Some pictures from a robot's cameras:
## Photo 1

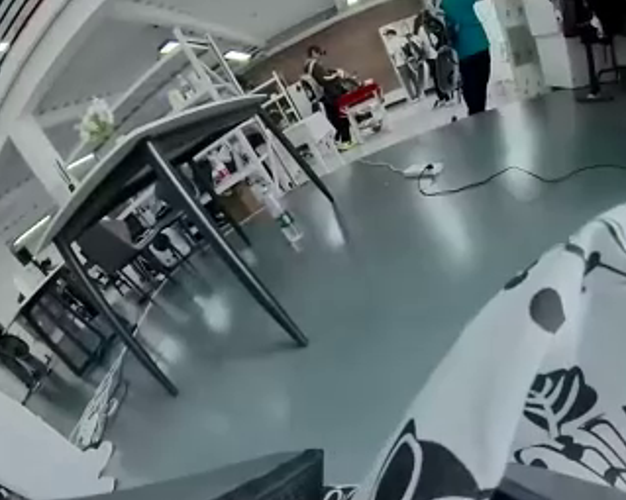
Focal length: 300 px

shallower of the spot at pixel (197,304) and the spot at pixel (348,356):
the spot at pixel (348,356)
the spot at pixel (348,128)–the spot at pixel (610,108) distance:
3.88 meters
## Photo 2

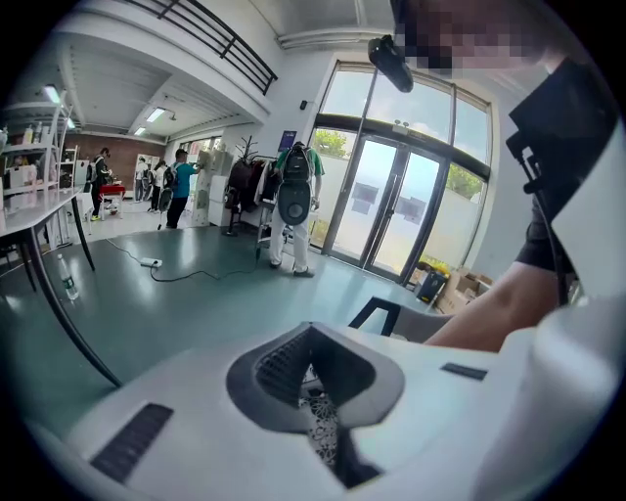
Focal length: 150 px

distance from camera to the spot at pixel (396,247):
2.41 meters
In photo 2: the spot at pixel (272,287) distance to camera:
1.40 meters
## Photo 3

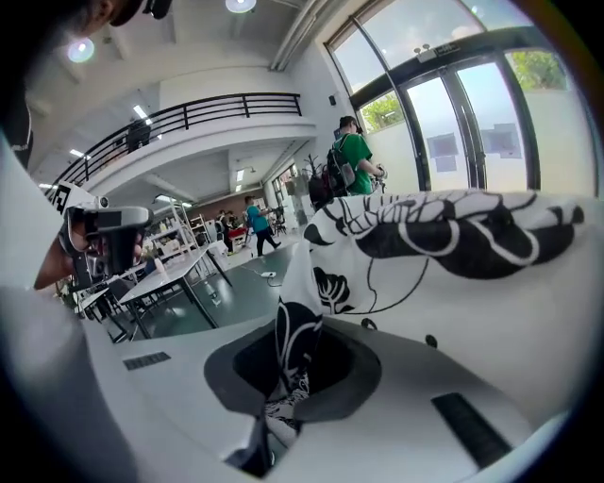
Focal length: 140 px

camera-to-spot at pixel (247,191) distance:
5.68 meters
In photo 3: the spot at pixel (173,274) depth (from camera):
0.79 meters
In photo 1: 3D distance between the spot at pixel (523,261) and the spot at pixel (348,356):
0.57 meters
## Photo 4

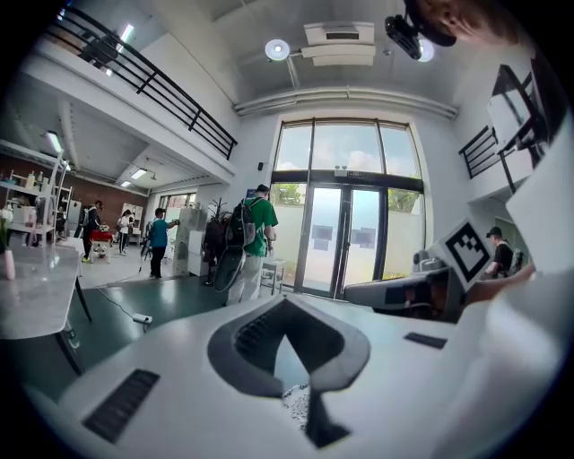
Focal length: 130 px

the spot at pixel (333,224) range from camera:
2.69 meters
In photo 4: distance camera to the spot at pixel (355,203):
2.58 meters
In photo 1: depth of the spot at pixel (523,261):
0.69 meters
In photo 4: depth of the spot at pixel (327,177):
2.77 meters
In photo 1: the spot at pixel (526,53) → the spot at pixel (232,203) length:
3.37 meters
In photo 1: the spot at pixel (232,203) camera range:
3.14 meters
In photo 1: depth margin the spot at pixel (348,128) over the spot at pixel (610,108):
3.54 meters
